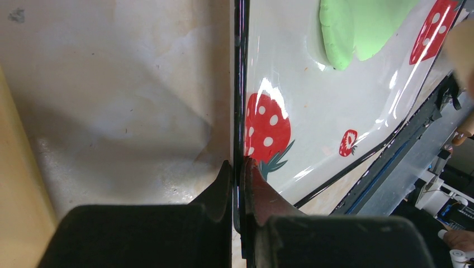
- If you had to point to where the wooden rolling pin at 27,213 isn't, would you point left or right of centre?
(A) left (B) right
- B
- Which side of the photo is the white strawberry-print tray at 326,114 on, right or left?
(A) right (B) left
- A
- If this photo were cropped to just its left half, would most of the wooden rolling pin at 27,213 survive the crop?
(A) yes (B) no
- A
- After mirroring the image top-to-bottom, is the white strawberry-print tray at 326,114 on the right or left side?
(A) right (B) left
- A
